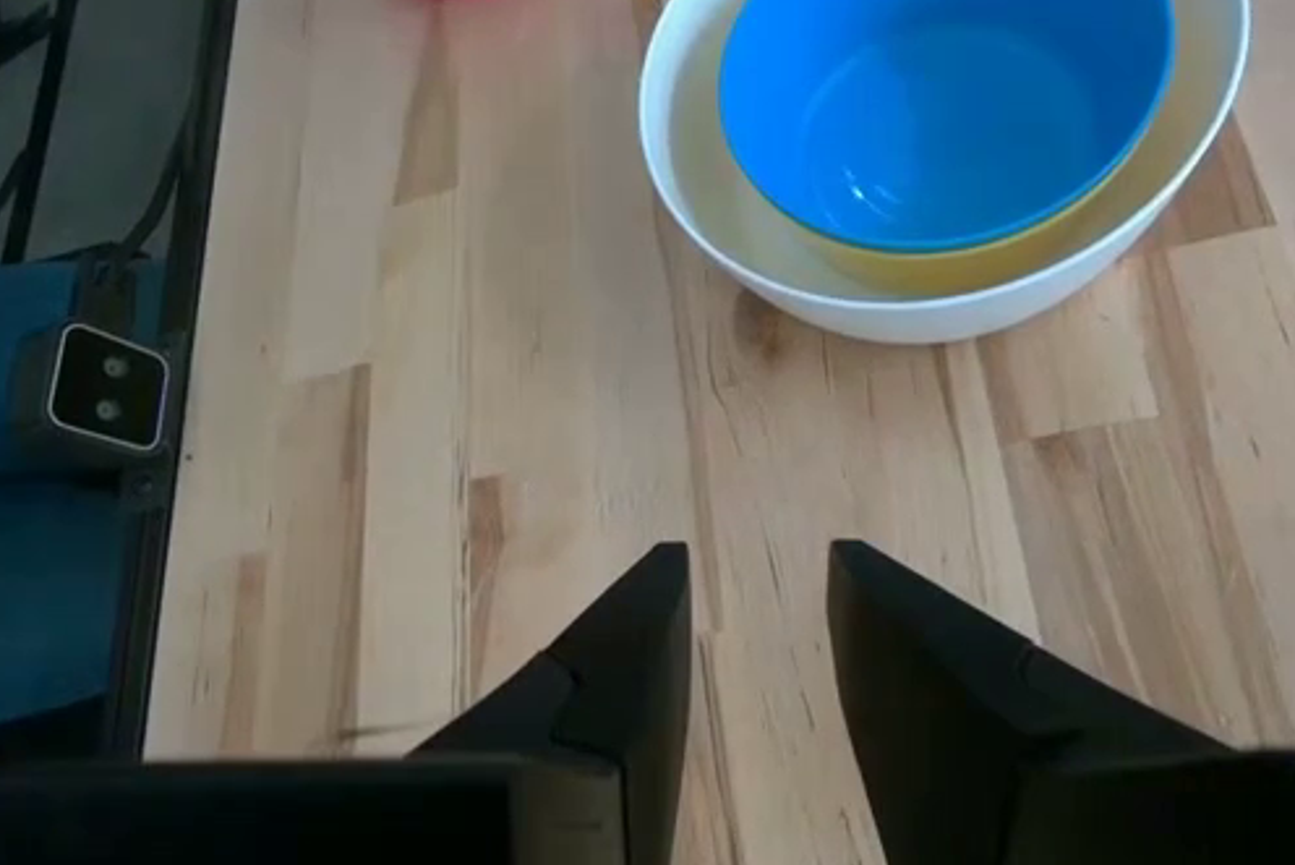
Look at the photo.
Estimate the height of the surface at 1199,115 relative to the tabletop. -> It's 5.9 cm up.
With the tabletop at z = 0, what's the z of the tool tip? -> The drop is 14.5 cm.
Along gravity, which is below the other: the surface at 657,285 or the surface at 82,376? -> It's the surface at 657,285.
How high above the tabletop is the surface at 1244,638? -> Its height is 0.0 cm.
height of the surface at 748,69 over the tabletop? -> It's 5.3 cm up.
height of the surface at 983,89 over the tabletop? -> Its height is 1.8 cm.
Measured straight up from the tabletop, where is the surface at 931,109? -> It's 1.7 cm up.
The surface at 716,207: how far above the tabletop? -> Its height is 5.3 cm.
